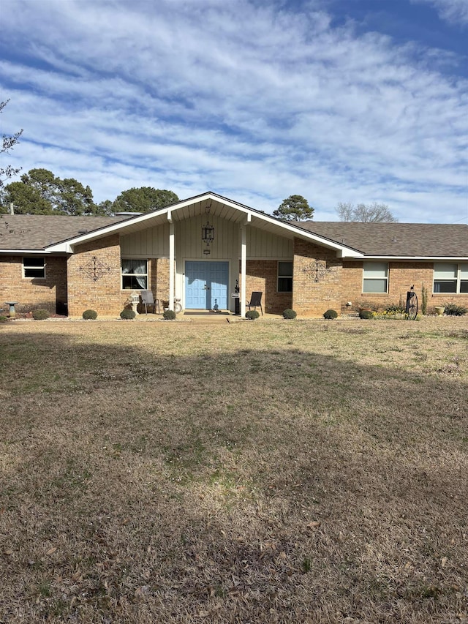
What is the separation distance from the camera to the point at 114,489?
10.8ft

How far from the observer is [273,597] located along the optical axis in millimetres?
2244

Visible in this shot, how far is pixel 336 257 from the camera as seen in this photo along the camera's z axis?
55.2 ft

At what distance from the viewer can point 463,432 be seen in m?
4.46

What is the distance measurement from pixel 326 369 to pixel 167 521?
5067 millimetres

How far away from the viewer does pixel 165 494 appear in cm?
323

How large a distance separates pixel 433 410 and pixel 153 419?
3.61 meters

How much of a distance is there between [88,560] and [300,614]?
4.38 ft

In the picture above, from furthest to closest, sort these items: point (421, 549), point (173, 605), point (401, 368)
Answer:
point (401, 368) > point (421, 549) > point (173, 605)

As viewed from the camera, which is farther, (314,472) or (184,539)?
(314,472)

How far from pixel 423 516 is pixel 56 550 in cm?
258

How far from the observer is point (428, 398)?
224 inches

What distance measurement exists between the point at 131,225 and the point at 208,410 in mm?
12183

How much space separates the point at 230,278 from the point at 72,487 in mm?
15617

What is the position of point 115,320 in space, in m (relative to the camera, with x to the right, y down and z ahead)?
(-4.59, 0.31, 15.43)

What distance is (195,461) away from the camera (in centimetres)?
378

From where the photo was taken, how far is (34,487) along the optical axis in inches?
131

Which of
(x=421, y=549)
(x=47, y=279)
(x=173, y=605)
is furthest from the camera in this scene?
(x=47, y=279)

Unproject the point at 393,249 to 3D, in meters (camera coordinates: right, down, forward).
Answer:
(7.12, -2.78, 17.78)

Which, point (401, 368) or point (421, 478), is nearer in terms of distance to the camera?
point (421, 478)

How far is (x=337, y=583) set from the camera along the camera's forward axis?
233cm

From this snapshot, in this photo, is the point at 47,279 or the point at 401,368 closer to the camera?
the point at 401,368

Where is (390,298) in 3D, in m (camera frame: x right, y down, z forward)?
(7.06, -0.59, 17.89)
